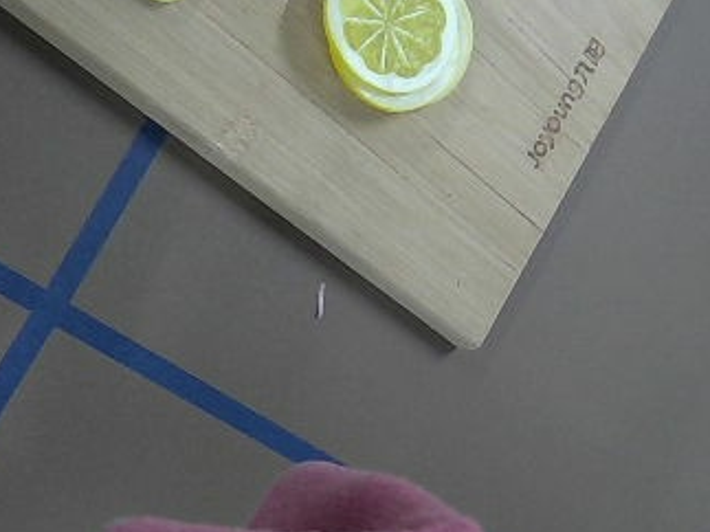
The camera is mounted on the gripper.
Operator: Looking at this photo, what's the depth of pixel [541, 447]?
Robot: 486 millimetres.
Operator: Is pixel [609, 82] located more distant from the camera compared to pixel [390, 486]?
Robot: Yes.
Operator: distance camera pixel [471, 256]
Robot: 452 millimetres.
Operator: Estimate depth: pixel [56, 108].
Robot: 385 millimetres.
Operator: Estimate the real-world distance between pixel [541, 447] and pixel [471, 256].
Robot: 105 millimetres.
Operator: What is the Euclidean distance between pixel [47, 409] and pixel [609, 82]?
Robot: 295 millimetres.
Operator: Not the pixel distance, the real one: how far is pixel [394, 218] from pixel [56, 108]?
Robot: 143 millimetres.
